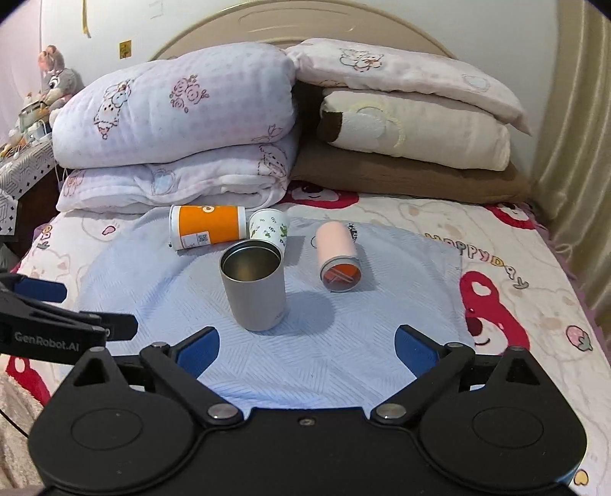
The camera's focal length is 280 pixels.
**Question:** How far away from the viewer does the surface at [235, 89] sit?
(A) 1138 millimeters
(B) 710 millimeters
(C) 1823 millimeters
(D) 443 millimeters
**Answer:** D

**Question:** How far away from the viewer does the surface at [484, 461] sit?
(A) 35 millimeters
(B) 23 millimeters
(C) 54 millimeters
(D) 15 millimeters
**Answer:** A

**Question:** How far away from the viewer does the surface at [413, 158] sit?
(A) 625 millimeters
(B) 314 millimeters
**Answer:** A

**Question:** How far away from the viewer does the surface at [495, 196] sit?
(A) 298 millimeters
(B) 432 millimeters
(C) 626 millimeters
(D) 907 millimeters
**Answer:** C

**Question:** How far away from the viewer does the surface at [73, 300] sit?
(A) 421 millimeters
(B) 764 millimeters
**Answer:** A

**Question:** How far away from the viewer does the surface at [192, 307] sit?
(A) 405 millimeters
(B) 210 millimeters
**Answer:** A

